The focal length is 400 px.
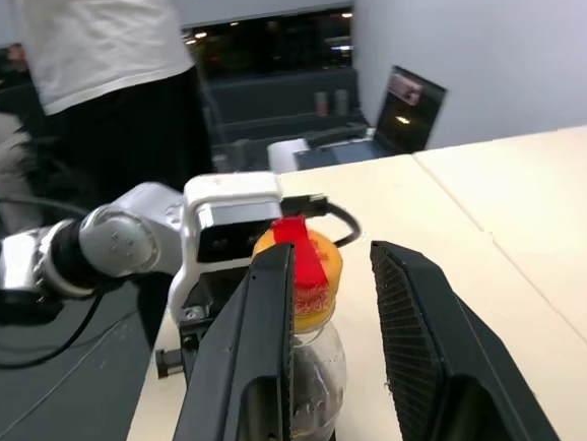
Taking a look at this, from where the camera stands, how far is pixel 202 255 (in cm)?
19.3

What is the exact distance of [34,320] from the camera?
314 millimetres

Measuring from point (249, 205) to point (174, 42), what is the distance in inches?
31.61

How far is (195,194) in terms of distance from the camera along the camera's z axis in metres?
0.181

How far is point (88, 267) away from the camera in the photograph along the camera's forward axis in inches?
11.83

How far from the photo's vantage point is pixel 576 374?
309mm

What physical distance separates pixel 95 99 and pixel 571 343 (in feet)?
2.841

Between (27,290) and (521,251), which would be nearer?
(27,290)

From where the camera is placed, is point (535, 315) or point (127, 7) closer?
point (535, 315)

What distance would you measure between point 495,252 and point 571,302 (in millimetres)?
93

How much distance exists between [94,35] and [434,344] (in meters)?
0.900

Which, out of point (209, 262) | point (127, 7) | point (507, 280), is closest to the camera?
point (209, 262)

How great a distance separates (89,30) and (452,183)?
2.386 feet

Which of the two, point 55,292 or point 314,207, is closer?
point 314,207

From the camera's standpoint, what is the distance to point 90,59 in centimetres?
77.7

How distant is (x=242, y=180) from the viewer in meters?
0.191

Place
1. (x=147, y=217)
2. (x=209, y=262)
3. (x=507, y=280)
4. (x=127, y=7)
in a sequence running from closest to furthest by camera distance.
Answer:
(x=209, y=262), (x=147, y=217), (x=507, y=280), (x=127, y=7)

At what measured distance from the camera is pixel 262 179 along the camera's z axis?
0.194m

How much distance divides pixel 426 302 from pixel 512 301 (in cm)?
37.0

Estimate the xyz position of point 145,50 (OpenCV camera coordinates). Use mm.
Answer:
(-303, -350, 810)

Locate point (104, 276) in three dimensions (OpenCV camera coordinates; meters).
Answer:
(-0.147, 0.044, 0.308)

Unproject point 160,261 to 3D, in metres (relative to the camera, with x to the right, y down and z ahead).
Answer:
(-0.096, 0.030, 0.290)

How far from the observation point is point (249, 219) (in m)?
0.184
